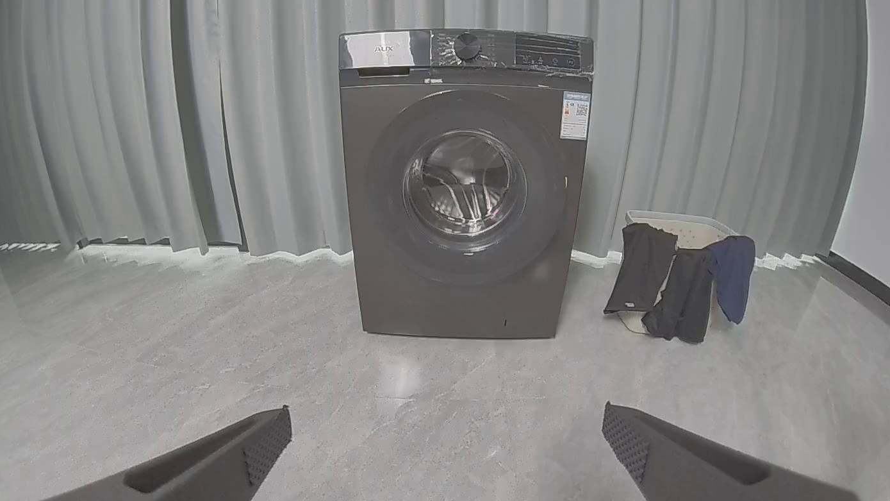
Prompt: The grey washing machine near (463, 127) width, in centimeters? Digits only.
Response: 58.8

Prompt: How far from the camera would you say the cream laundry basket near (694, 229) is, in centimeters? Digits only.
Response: 104.2

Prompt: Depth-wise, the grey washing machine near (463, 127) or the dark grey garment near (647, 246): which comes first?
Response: grey washing machine

